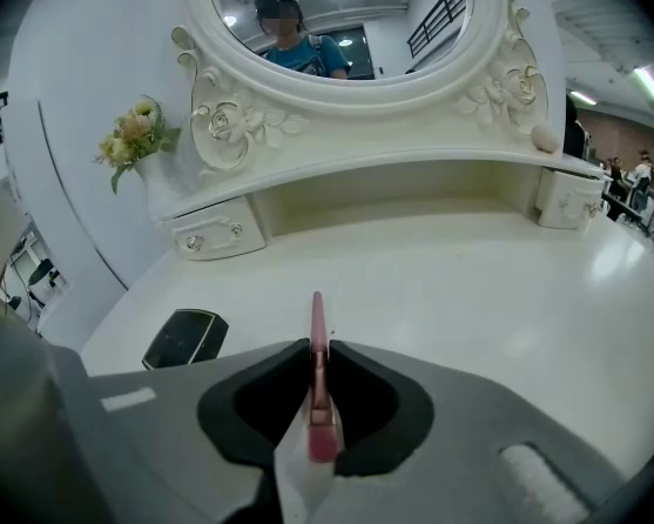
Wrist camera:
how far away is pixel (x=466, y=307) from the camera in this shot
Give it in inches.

4.4 inches

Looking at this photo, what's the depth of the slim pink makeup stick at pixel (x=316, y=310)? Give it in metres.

0.131 metres

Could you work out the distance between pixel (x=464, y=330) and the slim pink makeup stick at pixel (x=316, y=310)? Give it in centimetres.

10.6 centimetres

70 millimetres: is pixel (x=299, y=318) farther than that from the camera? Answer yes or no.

Yes

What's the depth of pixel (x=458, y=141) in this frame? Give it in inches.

8.3 inches

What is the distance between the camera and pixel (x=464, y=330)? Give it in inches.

4.0 inches

